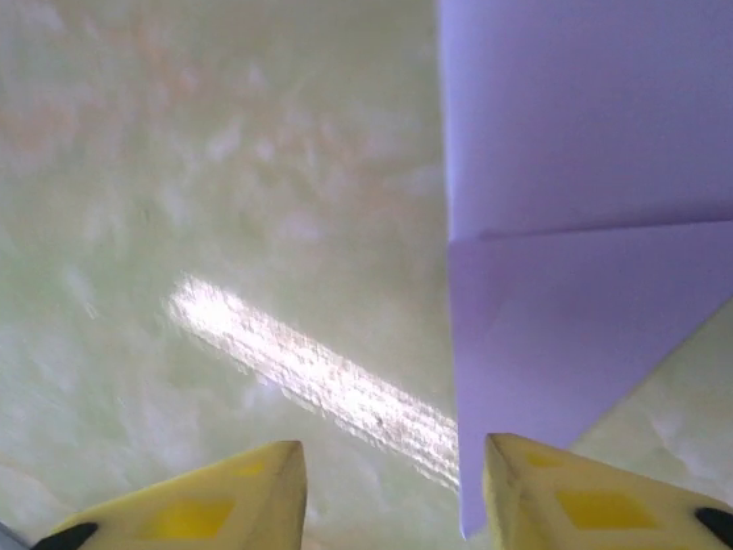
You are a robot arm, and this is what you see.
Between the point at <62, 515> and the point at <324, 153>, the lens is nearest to the point at <324, 153>.
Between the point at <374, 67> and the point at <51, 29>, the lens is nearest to the point at <374, 67>.
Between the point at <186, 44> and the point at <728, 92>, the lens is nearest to the point at <728, 92>.
